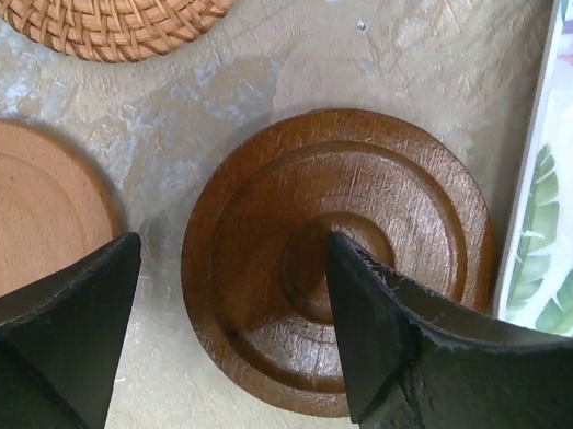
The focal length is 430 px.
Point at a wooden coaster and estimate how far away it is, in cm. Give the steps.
Location: (355, 172)
Edge pixels: (205, 347), (455, 158)
Size in pixels = √((455 − 205)² + (347 − 158)²) = 313 px
Actual size ≈ 10.8 cm
Depth = focal length × actual size ÷ size in pixels = 430 × 10.8 ÷ 313 = 14.8 cm
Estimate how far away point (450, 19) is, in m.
0.15
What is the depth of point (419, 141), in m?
0.14
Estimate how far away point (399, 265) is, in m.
0.15
